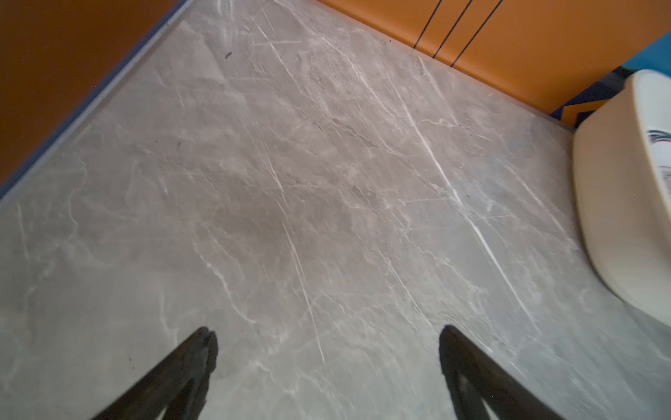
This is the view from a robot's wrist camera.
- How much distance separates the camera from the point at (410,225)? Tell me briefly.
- The distance from the camera to the point at (410,225) is 260 mm.
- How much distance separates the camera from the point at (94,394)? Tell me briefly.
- The distance from the camera to the point at (94,394) is 159 mm.
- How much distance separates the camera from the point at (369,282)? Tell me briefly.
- The distance from the camera to the point at (369,282) is 228 mm.
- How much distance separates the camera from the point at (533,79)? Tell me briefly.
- The distance from the camera to the point at (533,79) is 393 mm.
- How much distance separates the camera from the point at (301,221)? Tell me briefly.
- The distance from the camera to the point at (301,221) is 233 mm.
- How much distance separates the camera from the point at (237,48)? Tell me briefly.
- The distance from the camera to the point at (237,48) is 290 mm.
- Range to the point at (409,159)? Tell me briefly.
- The point at (409,159) lies at roughly 292 mm from the camera.
